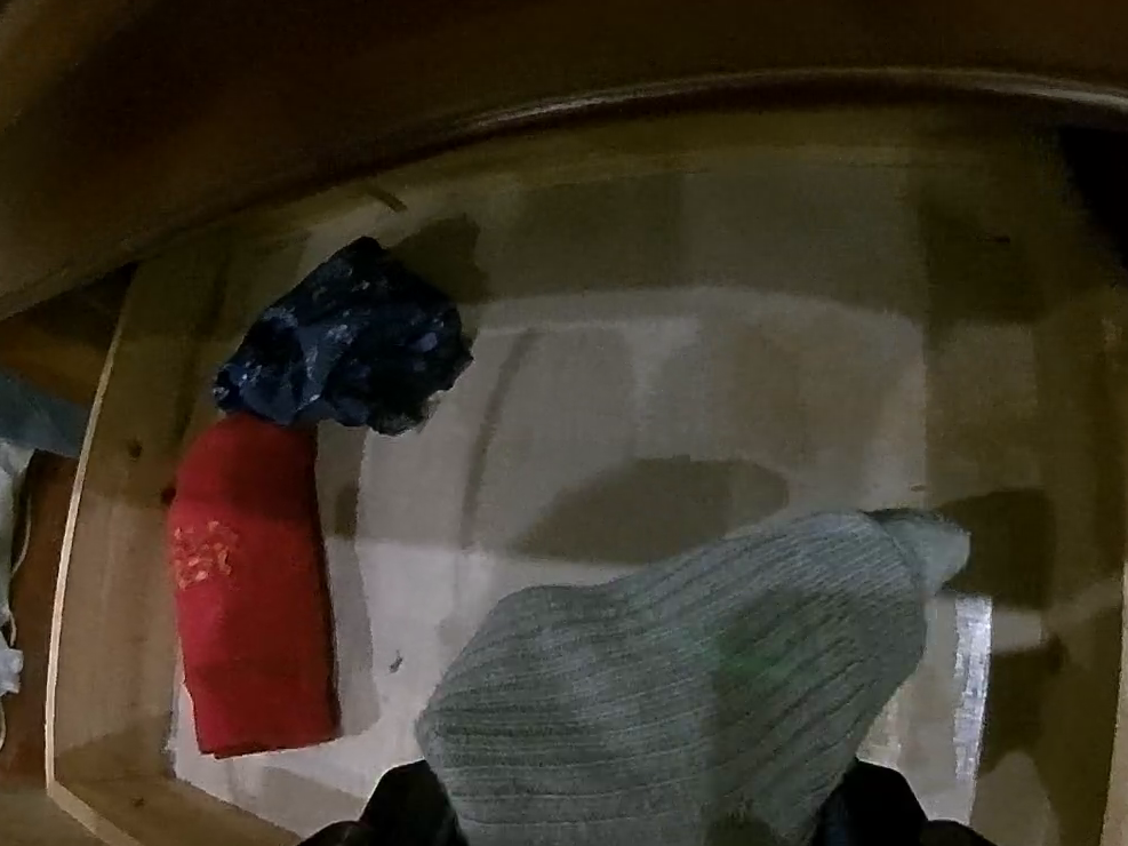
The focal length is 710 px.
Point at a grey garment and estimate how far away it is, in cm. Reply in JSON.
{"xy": [641, 742], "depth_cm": 8.8}
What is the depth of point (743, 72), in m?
0.08
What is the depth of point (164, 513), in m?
0.27
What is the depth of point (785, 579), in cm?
9.8
